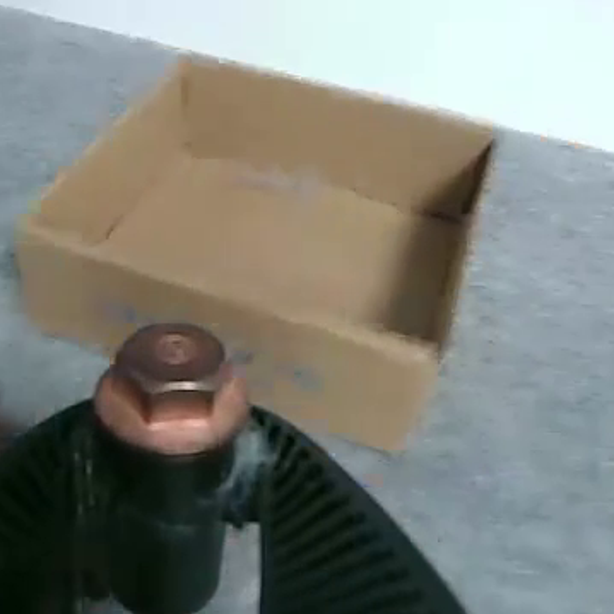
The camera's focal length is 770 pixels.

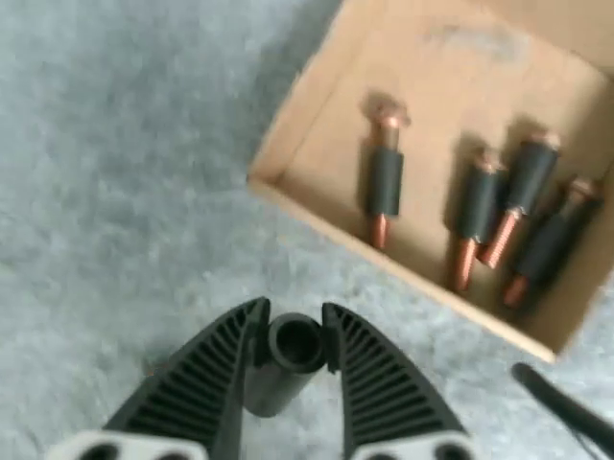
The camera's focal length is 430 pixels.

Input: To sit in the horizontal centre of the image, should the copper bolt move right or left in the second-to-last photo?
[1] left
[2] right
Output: [2]
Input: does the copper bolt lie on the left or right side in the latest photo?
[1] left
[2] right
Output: [2]
